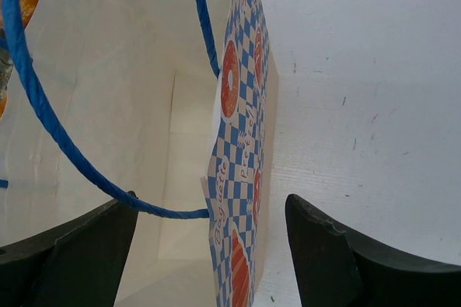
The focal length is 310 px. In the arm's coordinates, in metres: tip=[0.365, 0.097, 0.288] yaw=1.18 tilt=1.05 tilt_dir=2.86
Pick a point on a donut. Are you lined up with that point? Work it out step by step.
Donut: pixel (231, 80)
Where the gripper would land if lowered vertically: (212, 200)
Offset right in the image ≈ 0.007 m
Offset up in the image ≈ 0.070 m
Image right, in the arm's axes = (cos(yaw), sin(yaw)) = (cos(1.18), sin(1.18)) = (0.381, 0.925)
Image up, in the arm's axes = (-sin(yaw), cos(yaw)) = (-0.925, 0.381)
Move = offset right × image right + offset up × image up = 0.007 × (0.381, 0.925) + 0.070 × (-0.925, 0.381) = (-0.062, 0.033) m
Target = tip + move = (0.365, 0.097) + (-0.062, 0.033) = (0.303, 0.130) m
Length of the move = √((-0.062)² + 0.033²) = 0.070 m
Lined up (within 0.02 m)? 0.070 ≥ 0.02, so no
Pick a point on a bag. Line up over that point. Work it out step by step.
Bag: pixel (128, 81)
Where the gripper would land if lowered vertically: (212, 200)
Offset right in the image ≈ -0.105 m
Offset up in the image ≈ 0.116 m
Image right, in the arm's axes = (cos(yaw), sin(yaw)) = (cos(1.18), sin(1.18)) = (0.381, 0.925)
Image up, in the arm's axes = (-sin(yaw), cos(yaw)) = (-0.925, 0.381)
Move = offset right × image right + offset up × image up = -0.105 × (0.381, 0.925) + 0.116 × (-0.925, 0.381) = (-0.147, -0.053) m
Target = tip + move = (0.365, 0.097) + (-0.147, -0.053) = (0.218, 0.044) m
Length of the move = √((-0.147)² + (-0.053)²) = 0.156 m
Lined up to begin with (within 0.02 m)? 0.156 ≥ 0.02, so no
